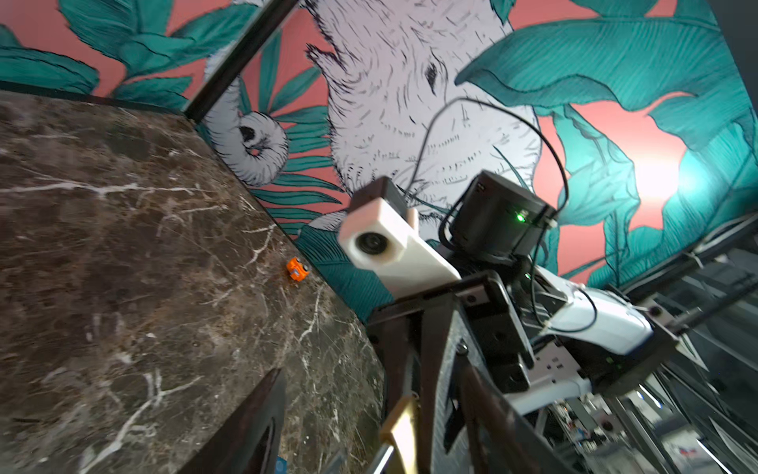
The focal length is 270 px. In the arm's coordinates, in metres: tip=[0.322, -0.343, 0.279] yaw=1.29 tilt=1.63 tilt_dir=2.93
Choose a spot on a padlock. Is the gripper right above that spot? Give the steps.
Padlock: at (404, 427)
Going straight down, the gripper lands: below the image
Offset right in the image ≈ 0.036 m
Offset up in the image ≈ 0.009 m
Image right, in the arm's axes = (cos(yaw), sin(yaw)) = (cos(1.29), sin(1.29)) = (0.277, 0.961)
Image up, in the arm's axes = (-sin(yaw), cos(yaw)) = (-0.961, 0.277)
Move = offset right * image right + offset up * image up = 0.036 * (0.277, 0.961) + 0.009 * (-0.961, 0.277) = (0.001, 0.037) m
New position = tip + move = (0.322, -0.343) + (0.001, 0.037) = (0.323, -0.306) m
Distance to move = sqrt(0.001^2 + 0.037^2) = 0.037 m
Lined up (within 0.02 m)? 0.037 >= 0.02, so no
